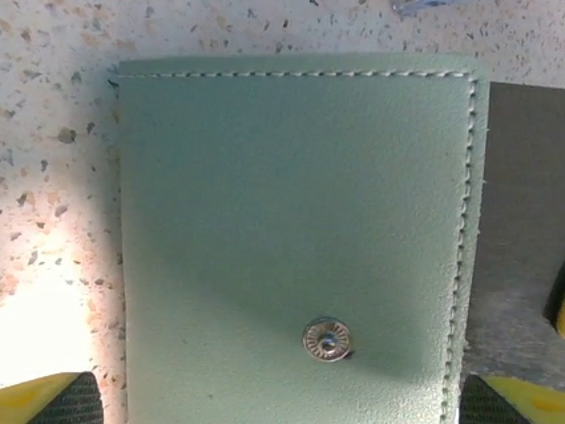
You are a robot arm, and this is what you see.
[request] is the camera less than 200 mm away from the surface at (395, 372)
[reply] yep
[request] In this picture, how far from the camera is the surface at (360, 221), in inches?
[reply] Somewhere near 3.5 in.
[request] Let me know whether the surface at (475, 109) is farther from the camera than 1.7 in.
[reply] yep
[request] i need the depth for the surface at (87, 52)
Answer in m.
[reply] The camera is 0.107 m from the surface at (87, 52).
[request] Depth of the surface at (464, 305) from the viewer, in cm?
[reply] It's 8.8 cm away.
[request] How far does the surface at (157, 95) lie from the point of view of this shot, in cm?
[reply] It's 9.5 cm away.
